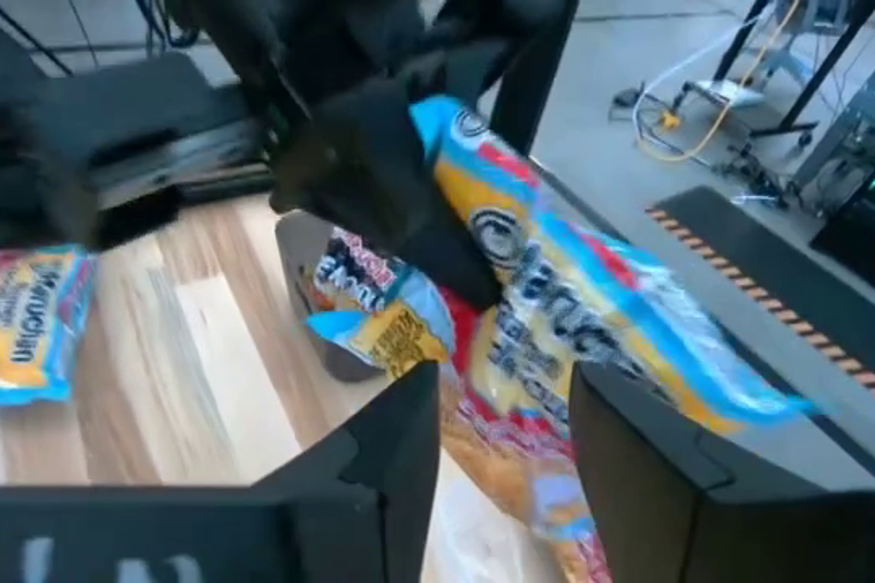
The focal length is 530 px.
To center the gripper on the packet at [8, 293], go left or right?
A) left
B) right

A) left

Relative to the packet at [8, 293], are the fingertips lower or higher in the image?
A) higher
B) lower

B) lower

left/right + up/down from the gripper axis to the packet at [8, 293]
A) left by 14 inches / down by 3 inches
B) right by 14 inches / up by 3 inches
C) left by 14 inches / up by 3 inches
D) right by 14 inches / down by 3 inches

A) left by 14 inches / down by 3 inches

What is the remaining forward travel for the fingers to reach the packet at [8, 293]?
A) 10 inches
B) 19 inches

A) 10 inches

